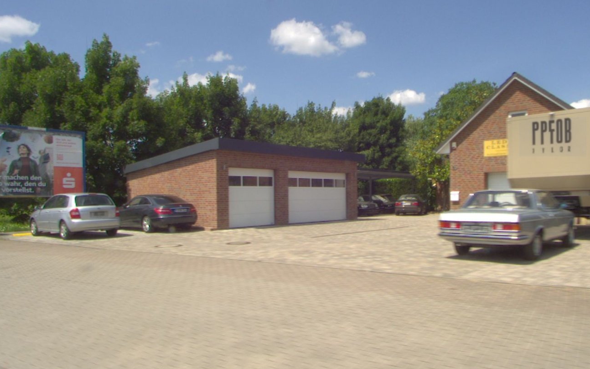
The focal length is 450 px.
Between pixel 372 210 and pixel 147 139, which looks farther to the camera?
pixel 372 210

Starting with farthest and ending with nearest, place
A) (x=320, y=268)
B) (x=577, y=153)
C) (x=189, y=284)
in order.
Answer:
(x=577, y=153)
(x=320, y=268)
(x=189, y=284)

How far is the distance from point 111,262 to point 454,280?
7.03m

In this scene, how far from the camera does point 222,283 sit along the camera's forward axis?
719 centimetres

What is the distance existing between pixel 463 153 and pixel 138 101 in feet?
53.6

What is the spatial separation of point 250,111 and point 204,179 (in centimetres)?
1327

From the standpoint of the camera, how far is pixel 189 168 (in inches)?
730

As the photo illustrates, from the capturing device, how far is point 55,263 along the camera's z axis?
964cm

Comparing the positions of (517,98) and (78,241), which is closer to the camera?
(78,241)

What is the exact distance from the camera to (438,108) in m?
72.0

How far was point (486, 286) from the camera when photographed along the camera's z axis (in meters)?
6.37

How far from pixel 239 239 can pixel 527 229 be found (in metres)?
8.83

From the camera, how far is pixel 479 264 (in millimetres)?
8297

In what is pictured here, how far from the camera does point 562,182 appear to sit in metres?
11.7

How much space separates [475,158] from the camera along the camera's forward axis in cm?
2118

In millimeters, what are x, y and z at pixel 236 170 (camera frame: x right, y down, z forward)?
(-2375, -524, 18344)

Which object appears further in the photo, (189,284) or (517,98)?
(517,98)

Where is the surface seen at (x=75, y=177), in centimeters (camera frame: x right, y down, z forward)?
(-975, -31, 2022)

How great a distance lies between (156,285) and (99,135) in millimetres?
16863

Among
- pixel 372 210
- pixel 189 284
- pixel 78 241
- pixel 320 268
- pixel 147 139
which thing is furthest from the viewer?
pixel 372 210

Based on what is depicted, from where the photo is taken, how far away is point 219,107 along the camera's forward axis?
1090 inches

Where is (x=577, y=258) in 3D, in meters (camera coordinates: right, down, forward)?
(5.75, 1.44, 8.86)

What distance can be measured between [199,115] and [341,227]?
12718 mm
